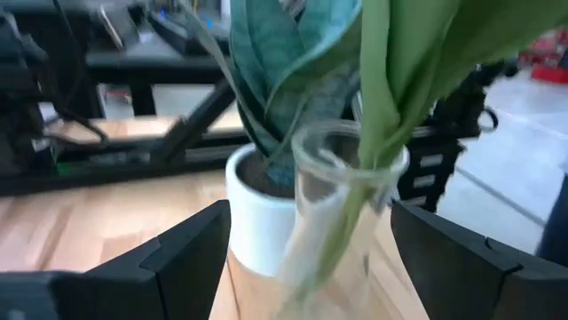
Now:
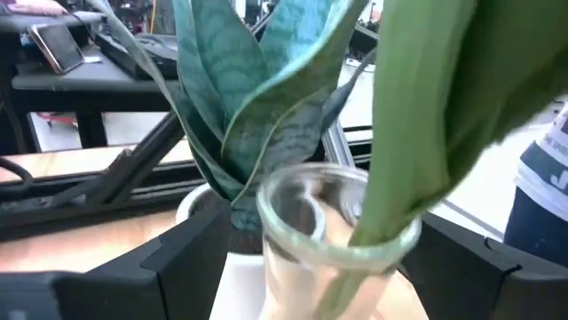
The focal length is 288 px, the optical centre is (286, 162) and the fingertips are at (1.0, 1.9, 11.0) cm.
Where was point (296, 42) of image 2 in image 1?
[329, 22]
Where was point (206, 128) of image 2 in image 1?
[252, 96]
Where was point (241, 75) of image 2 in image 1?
[282, 52]
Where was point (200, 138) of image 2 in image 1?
[248, 104]
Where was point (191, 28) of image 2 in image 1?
[243, 13]
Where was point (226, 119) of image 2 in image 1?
[269, 89]
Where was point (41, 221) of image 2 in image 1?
[118, 172]
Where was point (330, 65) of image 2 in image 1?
[355, 43]
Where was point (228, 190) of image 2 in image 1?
[268, 148]
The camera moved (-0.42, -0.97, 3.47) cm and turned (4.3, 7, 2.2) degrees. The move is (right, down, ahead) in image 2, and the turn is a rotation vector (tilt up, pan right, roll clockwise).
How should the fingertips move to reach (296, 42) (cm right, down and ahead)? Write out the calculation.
In image 1: (329, 22)
Lens distortion: small
Without the rotation = (329, 22) rotated by (-4.3, -7, -2.2) degrees = (288, 48)
Shift in x = 288 − 296 = -8 px, too small to triangulate
Depth ≈ 15.4 cm
Right of the camera = (x − centre x) × depth / focal length = (296 − 286) × 15.4 / 288 = 0.5 cm
Down from the camera = (y − centre y) × depth / focal length = (42 − 162) × 15.4 / 288 = -6.4 cm
Offset = (right, down, depth) − fingertips = (0.5, -6.4, 15.4) − (1.0, 1.9, 11.0) = (-0.5, -8.3, 4.4) cm
Would the fingertips close on that exact spot? no
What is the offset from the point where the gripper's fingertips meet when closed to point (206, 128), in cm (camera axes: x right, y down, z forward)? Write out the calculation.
In image 1: (252, 96)
Lens distortion: small
Without the rotation = (252, 96) rotated by (-4.3, -7, -2.2) degrees = (214, 119)
Shift in y = 119 − 128 = -9 px, too small to triangulate
Depth ≈ 15.0 cm
Right of the camera = (x − centre x) × depth / focal length = (206 − 286) × 15.0 / 288 = -4.2 cm
Down from the camera = (y − centre y) × depth / focal length = (128 − 162) × 15.0 / 288 = -1.8 cm
Offset = (right, down, depth) − fingertips = (-4.2, -1.8, 15.0) − (1.0, 1.9, 11.0) = (-5.2, -3.7, 4.0) cm
Would the fingertips close on that exact spot? no
